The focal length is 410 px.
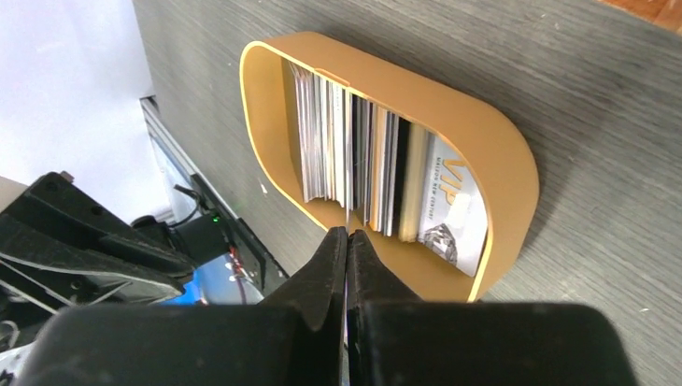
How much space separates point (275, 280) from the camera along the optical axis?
510 mm

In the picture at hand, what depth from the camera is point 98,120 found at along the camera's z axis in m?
0.686

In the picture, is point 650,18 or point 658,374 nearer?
point 650,18

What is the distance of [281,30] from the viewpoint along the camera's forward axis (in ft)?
0.909

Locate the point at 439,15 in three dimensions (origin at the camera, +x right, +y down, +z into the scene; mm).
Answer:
(43, -78, 174)

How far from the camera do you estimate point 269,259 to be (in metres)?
0.498

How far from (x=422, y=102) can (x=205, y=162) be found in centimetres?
45.4

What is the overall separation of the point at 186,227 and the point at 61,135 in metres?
0.311

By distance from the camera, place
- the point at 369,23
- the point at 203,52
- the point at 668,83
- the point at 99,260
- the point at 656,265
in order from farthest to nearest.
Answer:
the point at 203,52 → the point at 99,260 → the point at 369,23 → the point at 656,265 → the point at 668,83

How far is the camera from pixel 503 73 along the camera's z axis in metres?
0.161

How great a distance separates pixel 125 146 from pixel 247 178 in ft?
1.399

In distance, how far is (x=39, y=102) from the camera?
2.014 feet

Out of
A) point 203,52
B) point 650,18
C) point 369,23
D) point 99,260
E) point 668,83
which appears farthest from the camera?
point 203,52

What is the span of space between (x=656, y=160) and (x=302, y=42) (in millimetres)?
169

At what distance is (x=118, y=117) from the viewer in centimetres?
70.5

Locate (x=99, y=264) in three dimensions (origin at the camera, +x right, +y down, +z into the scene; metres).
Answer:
(-0.152, 0.045, 0.258)

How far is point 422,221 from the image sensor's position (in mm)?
217

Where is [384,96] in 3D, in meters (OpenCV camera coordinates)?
(0.018, -0.039, 0.164)

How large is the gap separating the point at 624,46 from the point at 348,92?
0.373 feet

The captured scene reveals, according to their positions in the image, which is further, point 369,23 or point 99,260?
point 99,260

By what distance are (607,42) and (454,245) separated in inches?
4.47

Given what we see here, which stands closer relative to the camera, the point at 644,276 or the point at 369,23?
the point at 644,276

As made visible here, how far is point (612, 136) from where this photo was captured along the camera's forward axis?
0.452 ft
